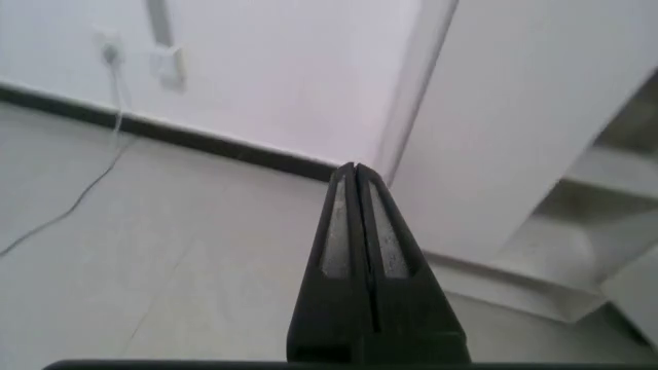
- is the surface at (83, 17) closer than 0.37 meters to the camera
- no
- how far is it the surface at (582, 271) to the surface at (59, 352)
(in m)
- approx 1.096 meters
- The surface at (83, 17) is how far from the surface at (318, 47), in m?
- They're about 0.598 meters apart.
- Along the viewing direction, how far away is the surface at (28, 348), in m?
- I'd say 0.648 meters.
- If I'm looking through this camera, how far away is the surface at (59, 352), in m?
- Estimated at 0.642 meters.
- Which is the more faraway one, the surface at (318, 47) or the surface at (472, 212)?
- The surface at (318, 47), I'd say.
